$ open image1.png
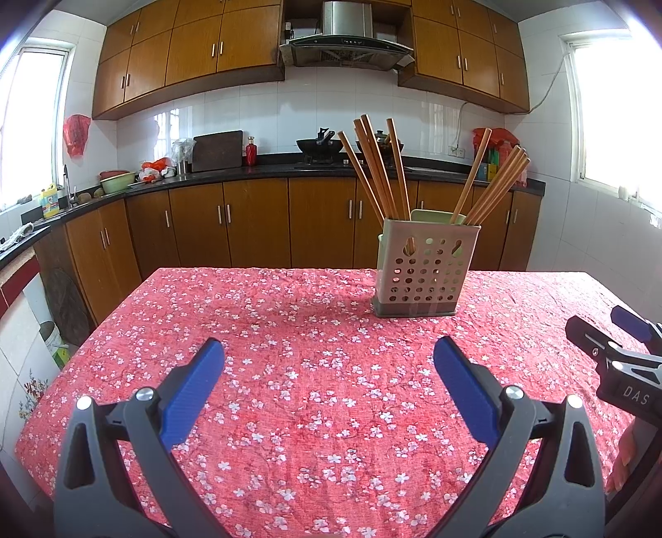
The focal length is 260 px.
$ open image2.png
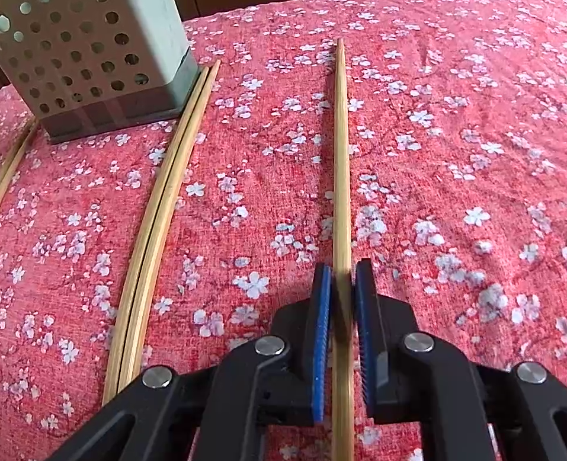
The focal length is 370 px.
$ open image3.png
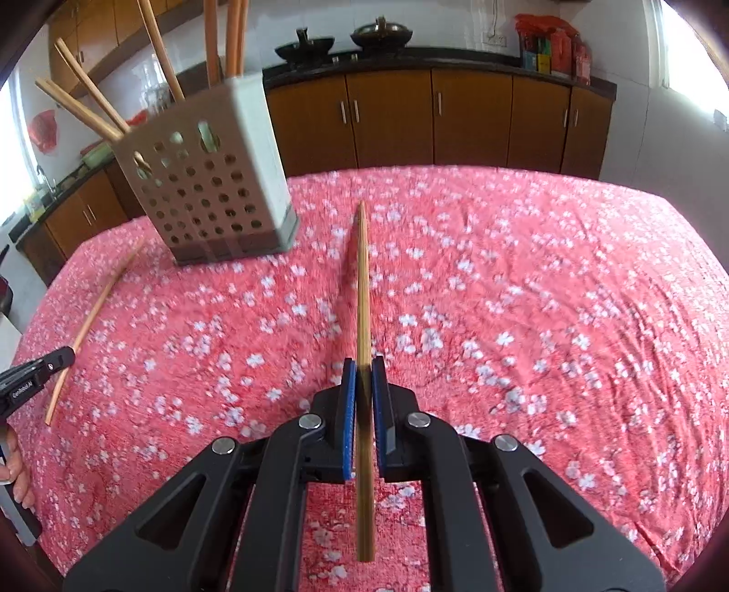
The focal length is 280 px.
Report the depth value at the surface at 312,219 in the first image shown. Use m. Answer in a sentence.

The distance from the camera to the surface at 312,219 in the first image shown is 1.44 m.

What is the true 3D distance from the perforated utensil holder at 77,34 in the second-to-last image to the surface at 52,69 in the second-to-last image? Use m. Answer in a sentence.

The perforated utensil holder at 77,34 in the second-to-last image and the surface at 52,69 in the second-to-last image are 0.04 m apart.

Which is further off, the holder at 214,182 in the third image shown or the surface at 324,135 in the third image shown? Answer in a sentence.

Comparing how far the holder at 214,182 in the third image shown and the surface at 324,135 in the third image shown are from the camera, the farther is the surface at 324,135 in the third image shown.

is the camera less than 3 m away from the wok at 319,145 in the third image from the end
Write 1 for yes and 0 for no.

1

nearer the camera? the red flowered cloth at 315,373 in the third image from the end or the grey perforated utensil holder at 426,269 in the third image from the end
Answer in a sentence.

Between the grey perforated utensil holder at 426,269 in the third image from the end and the red flowered cloth at 315,373 in the third image from the end, the nearer to the camera turns out to be the red flowered cloth.

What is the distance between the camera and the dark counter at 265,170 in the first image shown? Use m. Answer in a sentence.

In camera coordinates, the dark counter at 265,170 in the first image shown has a depth of 1.38 m.

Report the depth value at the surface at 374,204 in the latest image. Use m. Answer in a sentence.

The distance from the camera to the surface at 374,204 in the latest image is 0.26 m.

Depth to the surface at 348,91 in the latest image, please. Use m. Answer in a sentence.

The distance from the camera to the surface at 348,91 in the latest image is 0.99 m.

